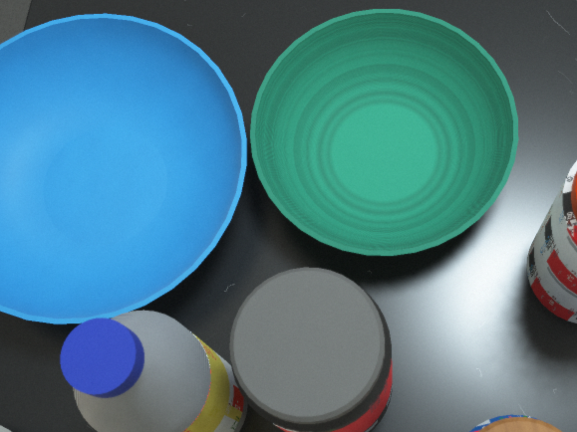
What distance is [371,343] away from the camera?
0.383 m

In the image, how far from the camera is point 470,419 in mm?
510

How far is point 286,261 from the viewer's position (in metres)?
0.552

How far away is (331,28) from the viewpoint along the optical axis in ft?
1.807

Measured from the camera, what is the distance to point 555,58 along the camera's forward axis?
0.573 m

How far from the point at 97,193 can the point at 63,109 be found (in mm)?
62

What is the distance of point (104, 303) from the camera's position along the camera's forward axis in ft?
1.739

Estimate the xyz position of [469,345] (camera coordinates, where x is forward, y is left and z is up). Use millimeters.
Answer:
(523, -107, -77)

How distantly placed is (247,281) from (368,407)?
0.172 m

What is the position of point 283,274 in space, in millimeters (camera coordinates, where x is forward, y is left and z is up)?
(397, 2, -26)

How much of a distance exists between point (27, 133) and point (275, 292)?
0.266 m

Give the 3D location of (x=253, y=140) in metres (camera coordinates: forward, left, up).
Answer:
(0.530, 0.020, 0.044)

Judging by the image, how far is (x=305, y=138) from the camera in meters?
0.565

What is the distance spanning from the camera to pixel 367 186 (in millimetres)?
556

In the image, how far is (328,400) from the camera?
0.377 metres
